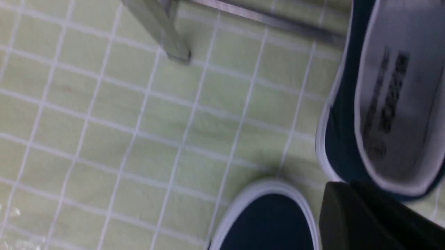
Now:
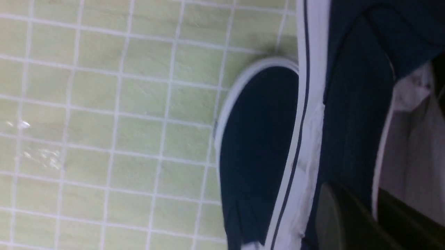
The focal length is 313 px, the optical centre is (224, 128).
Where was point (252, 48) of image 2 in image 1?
[256, 164]
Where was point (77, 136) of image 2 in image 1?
[63, 231]
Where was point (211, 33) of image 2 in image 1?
[218, 144]
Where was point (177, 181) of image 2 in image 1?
out of view
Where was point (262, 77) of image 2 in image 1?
[264, 202]
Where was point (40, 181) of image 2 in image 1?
out of view
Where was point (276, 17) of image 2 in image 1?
[285, 137]
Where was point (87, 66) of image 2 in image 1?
[89, 159]
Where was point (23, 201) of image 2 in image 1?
out of view
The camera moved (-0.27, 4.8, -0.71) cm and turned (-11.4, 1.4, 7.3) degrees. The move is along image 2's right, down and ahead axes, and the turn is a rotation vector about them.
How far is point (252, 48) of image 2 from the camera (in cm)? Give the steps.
Same point in image 1: (256, 164)
Lens distortion: small
Without the rotation = (256, 164) rotated by (11.4, -1.4, -7.3) degrees = (249, 98)
Shift in y = 98 − 48 = 50 px
Pixels from centre = 98 − 128 = -30 px
Depth = (focal length × move down − pixels from centre × move ahead) / shift = (313 × 4.8 − (-30) × (-0.71)) / 50 = (1502.4 − 21.3) / 50 = 1481.1 / 50 = 29.6 cm
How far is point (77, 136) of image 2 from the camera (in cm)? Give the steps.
Same point in image 1: (63, 231)
Lens distortion: small
Without the rotation = (63, 231) rotated by (11.4, -1.4, -7.3) degrees = (72, 185)
Shift in y = 185 − 136 = 49 px
Pixels from centre = 185 − 128 = 57 px
Depth = (focal length × move down − pixels from centre × move ahead) / shift = (313 × 4.8 − 57 × (-0.71)) / 49 = (1502.4 − (-40.47)) / 49 = 1542.87 / 49 = 31.5 cm
